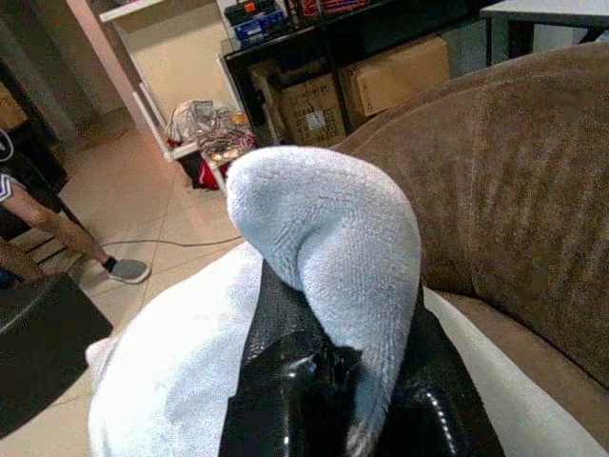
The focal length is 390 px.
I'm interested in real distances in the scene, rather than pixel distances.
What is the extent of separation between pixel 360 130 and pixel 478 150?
0.211 m

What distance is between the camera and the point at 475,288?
2.133 feet

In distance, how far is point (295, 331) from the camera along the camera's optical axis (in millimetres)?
62

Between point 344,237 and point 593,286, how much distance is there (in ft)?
1.747

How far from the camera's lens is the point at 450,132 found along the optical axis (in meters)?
0.592

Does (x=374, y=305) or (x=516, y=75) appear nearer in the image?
(x=374, y=305)

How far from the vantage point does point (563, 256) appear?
0.489m

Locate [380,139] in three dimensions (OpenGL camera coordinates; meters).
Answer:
(0.127, 0.141, -0.646)

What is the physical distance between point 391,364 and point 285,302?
20 mm

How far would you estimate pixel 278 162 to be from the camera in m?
0.063

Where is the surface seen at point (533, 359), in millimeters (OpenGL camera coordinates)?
(325, -193, -547)

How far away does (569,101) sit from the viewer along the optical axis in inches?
18.93

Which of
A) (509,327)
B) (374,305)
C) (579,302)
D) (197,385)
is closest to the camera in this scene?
(374,305)

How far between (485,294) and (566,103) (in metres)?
0.310

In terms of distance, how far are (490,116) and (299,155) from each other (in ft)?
1.904

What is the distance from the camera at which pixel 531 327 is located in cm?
57.8

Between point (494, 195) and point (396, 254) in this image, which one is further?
point (494, 195)

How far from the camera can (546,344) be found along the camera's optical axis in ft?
1.846

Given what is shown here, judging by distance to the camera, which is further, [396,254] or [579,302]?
[579,302]

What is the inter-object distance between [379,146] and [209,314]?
0.578 meters

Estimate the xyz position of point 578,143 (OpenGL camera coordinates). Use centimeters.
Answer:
(33.2, 9.8, -46.7)

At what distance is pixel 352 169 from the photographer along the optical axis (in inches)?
2.56

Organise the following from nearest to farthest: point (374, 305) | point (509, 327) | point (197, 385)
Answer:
point (374, 305) → point (197, 385) → point (509, 327)
